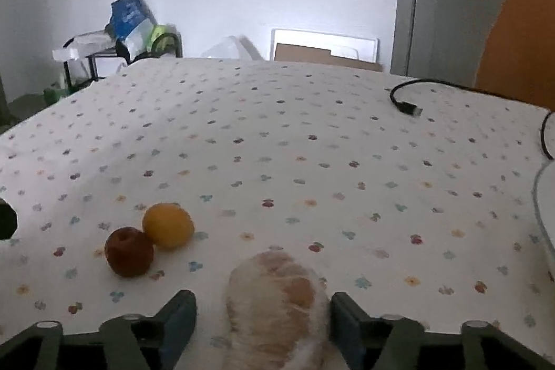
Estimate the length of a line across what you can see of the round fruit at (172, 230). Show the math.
Physical size: about 2.5 cm
Edges: (152, 206), (184, 244)
Apparent size = sqrt((184 - 152)^2 + (244 - 206)^2) = 50 px
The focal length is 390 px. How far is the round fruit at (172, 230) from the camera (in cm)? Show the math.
Distance from the camera = focal length * physical size / apparent size = 390 * 2.5 / 50 = 19.5 cm
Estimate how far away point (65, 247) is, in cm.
20.1
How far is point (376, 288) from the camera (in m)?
0.18
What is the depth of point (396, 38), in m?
1.41
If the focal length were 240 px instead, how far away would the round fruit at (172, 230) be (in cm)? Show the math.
Distance from the camera = focal length * physical size / apparent size = 240 * 2.5 / 50 = 12.0 cm
